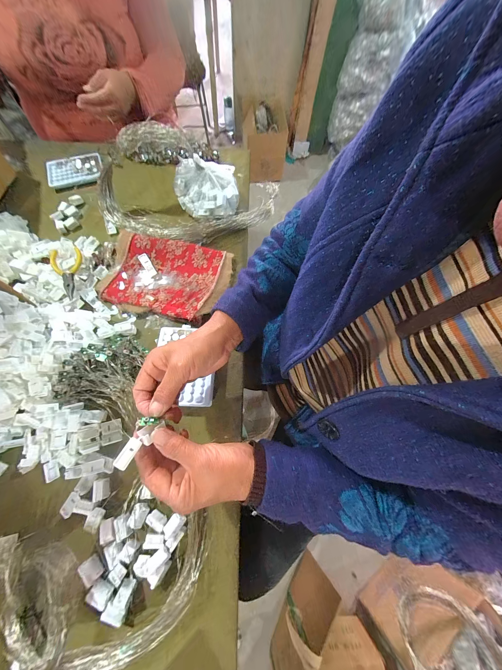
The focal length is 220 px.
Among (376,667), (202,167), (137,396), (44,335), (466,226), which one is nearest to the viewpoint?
(466,226)

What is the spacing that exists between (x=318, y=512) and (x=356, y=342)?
0.184 meters

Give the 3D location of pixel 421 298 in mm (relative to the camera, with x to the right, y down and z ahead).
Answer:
(138, -29, 177)

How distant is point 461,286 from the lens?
154 millimetres

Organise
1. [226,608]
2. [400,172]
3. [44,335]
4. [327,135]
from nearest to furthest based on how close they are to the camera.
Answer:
[400,172] → [226,608] → [44,335] → [327,135]

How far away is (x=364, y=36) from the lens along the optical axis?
1094 mm

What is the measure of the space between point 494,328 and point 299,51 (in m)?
1.992

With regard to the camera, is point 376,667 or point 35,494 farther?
point 376,667

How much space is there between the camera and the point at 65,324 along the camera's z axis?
0.387 m

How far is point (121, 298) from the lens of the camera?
0.421 meters

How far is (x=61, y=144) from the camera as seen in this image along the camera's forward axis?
68.6 centimetres

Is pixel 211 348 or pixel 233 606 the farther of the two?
pixel 233 606

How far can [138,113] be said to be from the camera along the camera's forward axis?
25.46 inches

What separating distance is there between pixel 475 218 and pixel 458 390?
0.343 feet

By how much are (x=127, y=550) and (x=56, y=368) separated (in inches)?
11.11

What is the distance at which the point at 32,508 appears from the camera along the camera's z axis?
1.011 feet

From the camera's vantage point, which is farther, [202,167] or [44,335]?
[202,167]

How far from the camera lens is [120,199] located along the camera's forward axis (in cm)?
52.9

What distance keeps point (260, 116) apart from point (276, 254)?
1.659 m

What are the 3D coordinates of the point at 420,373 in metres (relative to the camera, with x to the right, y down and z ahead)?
(0.141, 0.032, 0.182)

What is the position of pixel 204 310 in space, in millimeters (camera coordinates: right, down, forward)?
(-88, -46, 415)

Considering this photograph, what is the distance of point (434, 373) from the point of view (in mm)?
173

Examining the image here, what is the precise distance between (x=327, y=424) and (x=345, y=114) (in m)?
1.870
